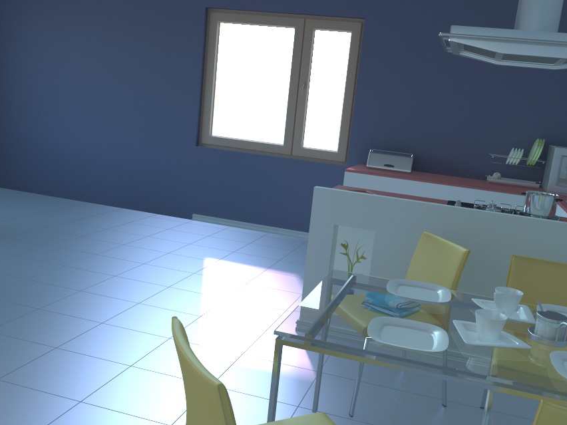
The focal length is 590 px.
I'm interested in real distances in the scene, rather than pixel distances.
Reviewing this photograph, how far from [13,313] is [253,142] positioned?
291cm

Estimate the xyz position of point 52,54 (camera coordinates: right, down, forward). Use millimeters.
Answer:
(-2285, -1563, 5967)

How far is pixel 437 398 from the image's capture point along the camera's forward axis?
2591 mm

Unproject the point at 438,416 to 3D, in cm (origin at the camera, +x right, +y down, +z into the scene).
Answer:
(65, 85, 243)

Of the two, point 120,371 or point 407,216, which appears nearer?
point 120,371

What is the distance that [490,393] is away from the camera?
6.84 ft

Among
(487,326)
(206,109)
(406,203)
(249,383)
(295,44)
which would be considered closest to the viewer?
(487,326)

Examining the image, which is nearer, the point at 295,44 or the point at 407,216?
the point at 407,216

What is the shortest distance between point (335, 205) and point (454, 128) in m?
2.29

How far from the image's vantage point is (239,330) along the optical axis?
10.3 feet

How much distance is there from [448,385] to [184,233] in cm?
303

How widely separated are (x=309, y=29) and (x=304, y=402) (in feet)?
12.0

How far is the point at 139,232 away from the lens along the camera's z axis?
506 cm

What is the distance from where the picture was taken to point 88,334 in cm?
292

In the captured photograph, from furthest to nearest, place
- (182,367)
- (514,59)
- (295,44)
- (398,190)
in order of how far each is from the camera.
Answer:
(295,44)
(398,190)
(514,59)
(182,367)

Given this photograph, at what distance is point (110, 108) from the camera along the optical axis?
5860mm

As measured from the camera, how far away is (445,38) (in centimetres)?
286

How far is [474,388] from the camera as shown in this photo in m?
2.72

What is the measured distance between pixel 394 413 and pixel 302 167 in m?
3.19

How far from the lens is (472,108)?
15.8 ft

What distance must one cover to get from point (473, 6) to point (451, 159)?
1.23m

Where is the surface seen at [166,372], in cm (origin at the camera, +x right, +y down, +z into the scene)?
(-51, 70, 260)

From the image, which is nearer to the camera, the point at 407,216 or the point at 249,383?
the point at 249,383
